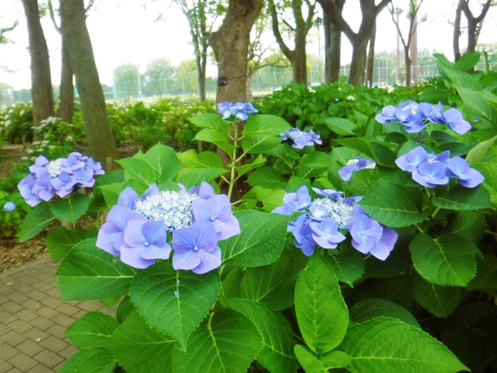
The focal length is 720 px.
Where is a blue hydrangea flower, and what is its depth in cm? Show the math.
Pixel: (334, 221)
Edges: (275, 209), (394, 242)
Apparent span = √((394 − 275)² + (242 − 209)²) = 123 px
True span ≈ 15.4 cm
Distance = focal length × true span / apparent span = 720 × 15.4 / 123 = 90.1 cm
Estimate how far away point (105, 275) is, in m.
0.85
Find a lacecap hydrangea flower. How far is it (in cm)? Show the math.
Pixel: (168, 227)
Edges: (98, 231), (238, 224)
Apparent span = √((238 − 98)² + (231 − 224)²) = 140 px
True span ≈ 15.8 cm
Distance = focal length × true span / apparent span = 720 × 15.8 / 140 = 81.3 cm
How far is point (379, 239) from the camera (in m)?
0.89
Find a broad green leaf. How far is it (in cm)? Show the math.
Pixel: (320, 306)
Edges: (314, 254), (326, 351)
Apparent span = √((326 − 314)² + (351 − 254)²) = 98 px
True span ≈ 11.4 cm
Distance = focal length × true span / apparent span = 720 × 11.4 / 98 = 83.8 cm
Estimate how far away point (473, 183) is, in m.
0.87
